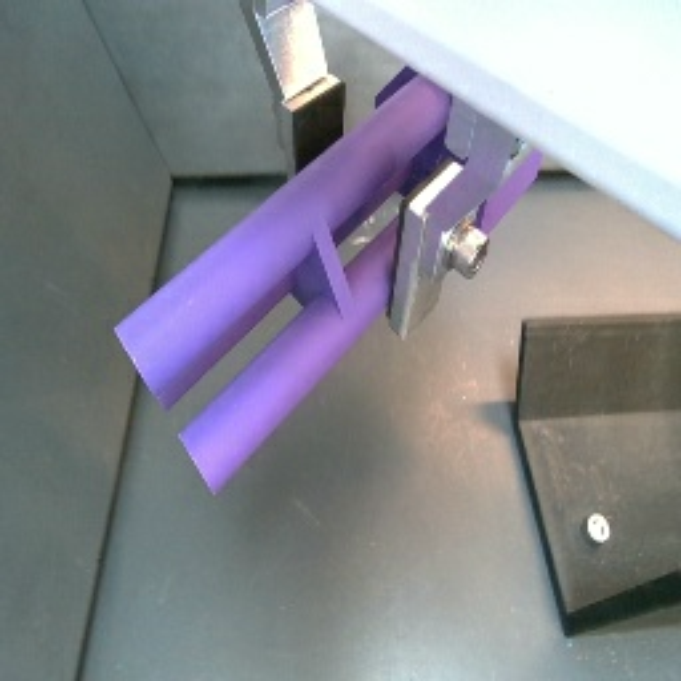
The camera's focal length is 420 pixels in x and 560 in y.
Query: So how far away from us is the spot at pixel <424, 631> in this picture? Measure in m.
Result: 0.183 metres
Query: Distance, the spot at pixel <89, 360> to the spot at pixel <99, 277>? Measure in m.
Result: 0.037 metres
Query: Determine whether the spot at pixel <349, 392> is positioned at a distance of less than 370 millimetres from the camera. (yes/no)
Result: yes
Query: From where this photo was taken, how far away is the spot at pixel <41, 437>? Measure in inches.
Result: 7.0 inches
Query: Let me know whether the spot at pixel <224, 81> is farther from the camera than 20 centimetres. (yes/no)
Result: yes
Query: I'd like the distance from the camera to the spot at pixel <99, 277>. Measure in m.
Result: 0.221 metres
